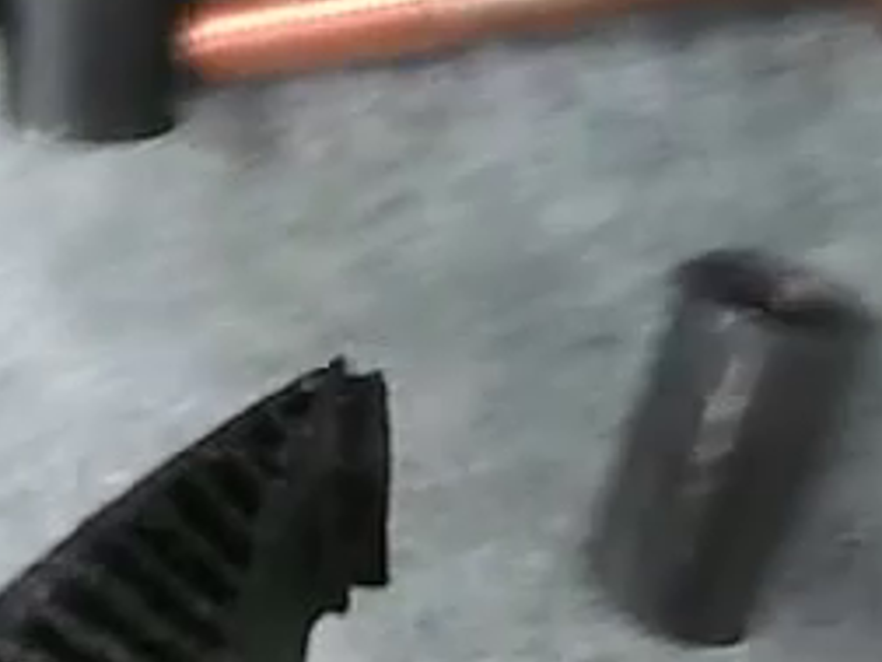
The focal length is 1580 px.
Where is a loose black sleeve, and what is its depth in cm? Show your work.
Position in the image: (719, 443)
Opposite edges: (665, 638), (785, 265)
Size in pixels = sqrt((785 - 665)^2 + (638 - 265)^2) = 392 px
Real size: about 3.6 cm
Distance from the camera = focal length * real size / size in pixels = 1580 * 3.6 / 392 = 14.5 cm
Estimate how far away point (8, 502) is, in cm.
17.2
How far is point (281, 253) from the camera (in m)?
0.156
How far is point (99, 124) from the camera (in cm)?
14.5
